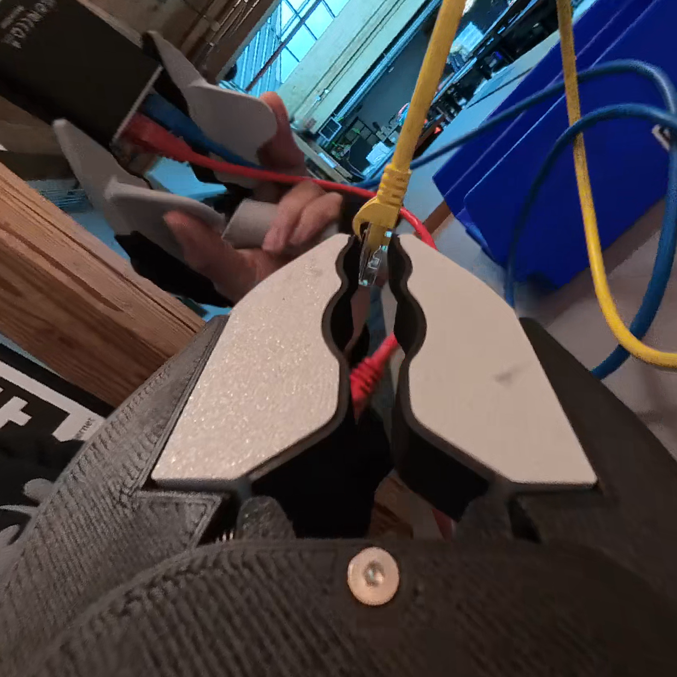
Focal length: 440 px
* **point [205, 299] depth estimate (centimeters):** 26.2
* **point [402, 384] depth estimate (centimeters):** 8.1
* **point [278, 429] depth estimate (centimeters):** 7.5
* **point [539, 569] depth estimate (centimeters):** 5.4
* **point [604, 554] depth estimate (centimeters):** 5.8
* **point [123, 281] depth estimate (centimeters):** 88.3
